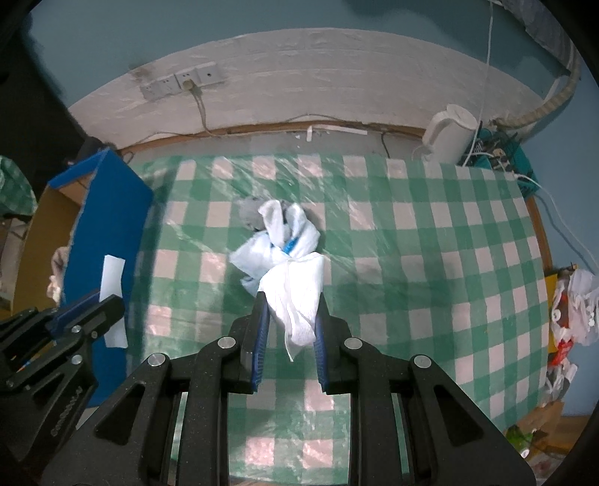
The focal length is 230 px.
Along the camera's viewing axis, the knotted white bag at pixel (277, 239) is 9 in out.
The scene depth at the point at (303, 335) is 4 in.
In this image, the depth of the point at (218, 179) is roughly 11 in.
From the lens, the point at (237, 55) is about 21 in away.
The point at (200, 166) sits 12 in from the camera.
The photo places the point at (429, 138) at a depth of 23 in.
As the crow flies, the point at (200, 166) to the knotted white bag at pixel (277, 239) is 7 in.
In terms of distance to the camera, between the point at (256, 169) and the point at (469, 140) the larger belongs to the point at (469, 140).
